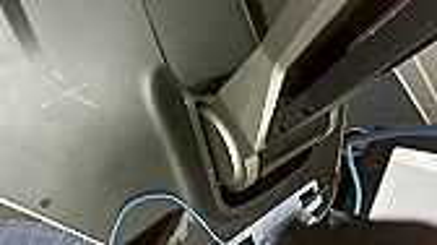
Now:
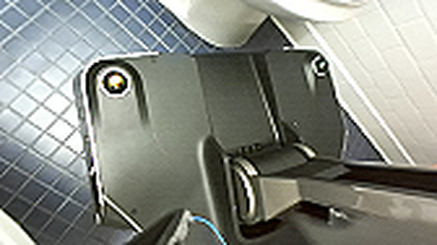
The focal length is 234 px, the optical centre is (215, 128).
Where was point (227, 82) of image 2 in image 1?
out of view
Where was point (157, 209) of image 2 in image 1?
[89, 193]
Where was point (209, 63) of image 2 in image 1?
out of view
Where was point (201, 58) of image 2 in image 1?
out of view
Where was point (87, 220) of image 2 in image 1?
hidden
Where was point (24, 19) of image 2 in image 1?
out of view
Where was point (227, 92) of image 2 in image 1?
out of view
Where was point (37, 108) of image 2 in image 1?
out of view
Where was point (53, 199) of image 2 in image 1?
out of view
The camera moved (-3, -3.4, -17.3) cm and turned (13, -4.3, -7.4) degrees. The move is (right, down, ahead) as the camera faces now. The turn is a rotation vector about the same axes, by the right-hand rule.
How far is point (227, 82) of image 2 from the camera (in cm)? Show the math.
Same point in image 1: out of view, so can't triangulate
Depth by eye ≈ 56.7 cm
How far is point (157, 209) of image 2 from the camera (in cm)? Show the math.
Same point in image 1: (89, 193)
Lens distortion: small
Without the rotation = (89, 193) rotated by (-13, 4.3, 7.4) degrees = (90, 234)
Parallax in x = 90 − 157 = -67 px
Pixels from centre = 90 − 215 = -125 px
Depth = (focal length × move right − pixels from centre × move ahead) ÷ parallax = (234 × (-3) − (-125) × (-17.3)) ÷ (-67) = (-702 − 2162.5) ÷ (-67) = -2864.5 ÷ (-67) = 42.8 cm
